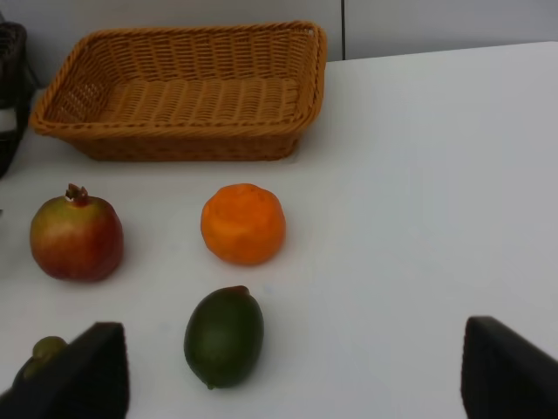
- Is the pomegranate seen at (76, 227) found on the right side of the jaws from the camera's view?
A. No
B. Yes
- A
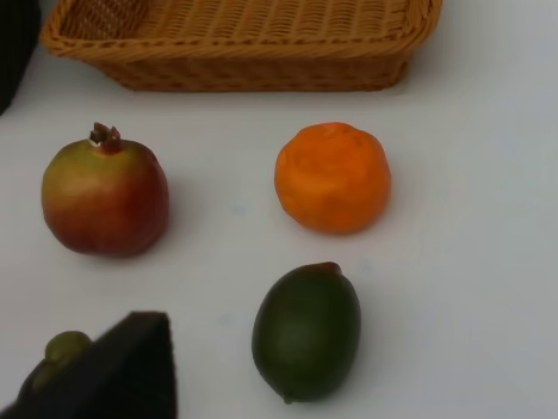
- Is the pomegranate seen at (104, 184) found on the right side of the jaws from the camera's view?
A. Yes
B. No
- B
